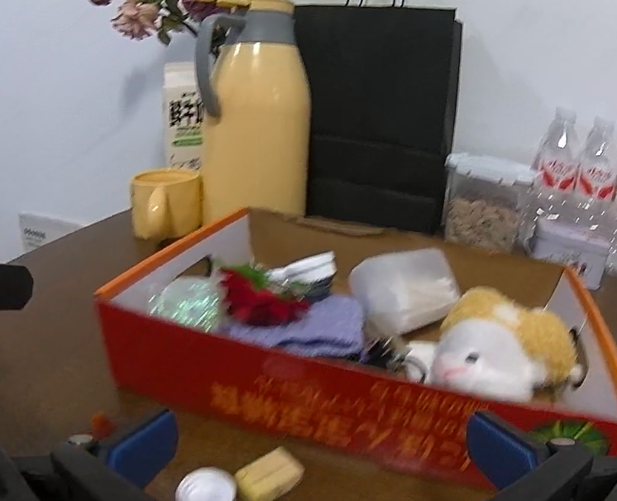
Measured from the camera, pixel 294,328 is 29 cm away.
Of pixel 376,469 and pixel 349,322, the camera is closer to pixel 376,469.
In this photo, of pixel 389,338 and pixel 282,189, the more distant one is pixel 282,189.
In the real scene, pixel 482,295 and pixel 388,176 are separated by 34 cm, point to point.
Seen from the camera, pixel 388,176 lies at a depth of 61 cm.
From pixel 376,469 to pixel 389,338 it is 12 cm.
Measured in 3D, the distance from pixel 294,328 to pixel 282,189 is 30 cm.
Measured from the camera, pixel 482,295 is 29 cm away.
